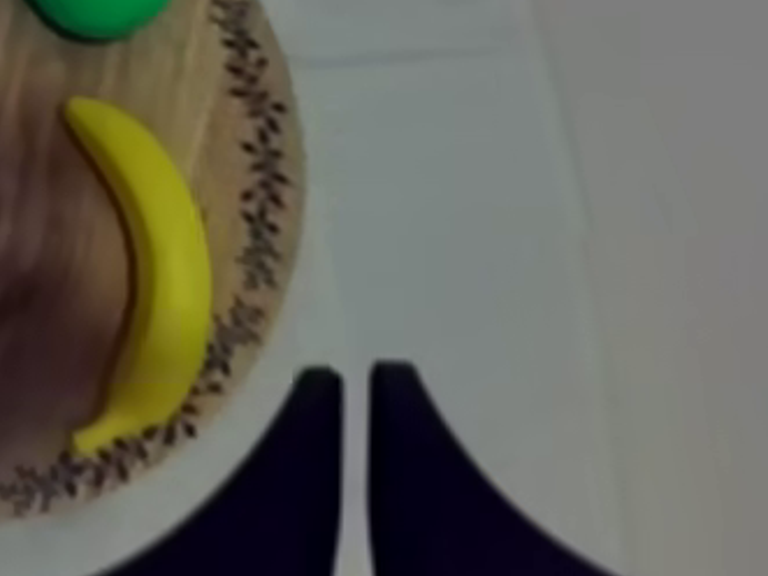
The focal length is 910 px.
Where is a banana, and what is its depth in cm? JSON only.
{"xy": [158, 365], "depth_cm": 34.7}
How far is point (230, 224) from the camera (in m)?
0.402
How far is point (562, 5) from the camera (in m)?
0.545
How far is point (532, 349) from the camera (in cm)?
51.5
